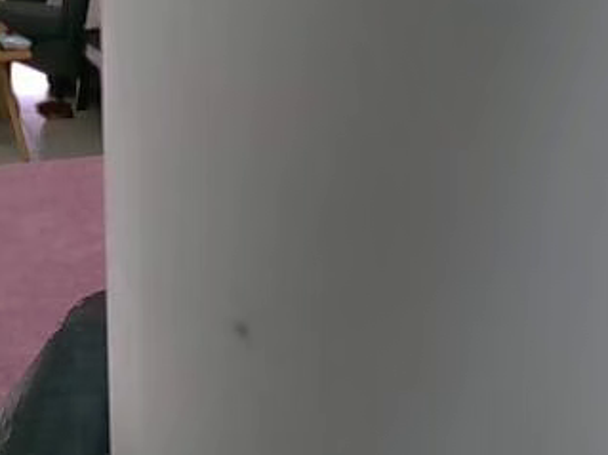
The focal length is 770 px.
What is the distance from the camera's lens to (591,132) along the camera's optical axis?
2.05 inches

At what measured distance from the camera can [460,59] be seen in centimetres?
4.9

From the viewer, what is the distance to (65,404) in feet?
0.20

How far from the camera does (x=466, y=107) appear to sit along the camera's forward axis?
0.05 meters

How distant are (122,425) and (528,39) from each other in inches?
1.51

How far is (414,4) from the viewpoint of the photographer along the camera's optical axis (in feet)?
0.16

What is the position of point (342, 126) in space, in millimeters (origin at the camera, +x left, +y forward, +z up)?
(-2, 51, 7)

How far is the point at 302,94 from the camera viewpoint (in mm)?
51

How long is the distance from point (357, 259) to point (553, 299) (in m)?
0.01

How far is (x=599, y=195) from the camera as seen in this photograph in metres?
0.05

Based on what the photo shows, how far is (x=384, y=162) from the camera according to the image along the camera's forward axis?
0.05m

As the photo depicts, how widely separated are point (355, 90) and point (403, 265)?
0.01m

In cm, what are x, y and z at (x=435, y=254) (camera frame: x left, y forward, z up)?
(-0.9, 5.3, -0.2)

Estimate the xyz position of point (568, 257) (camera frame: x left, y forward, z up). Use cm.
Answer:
(-1.8, 5.4, -0.2)

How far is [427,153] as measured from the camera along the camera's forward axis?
5.1 cm
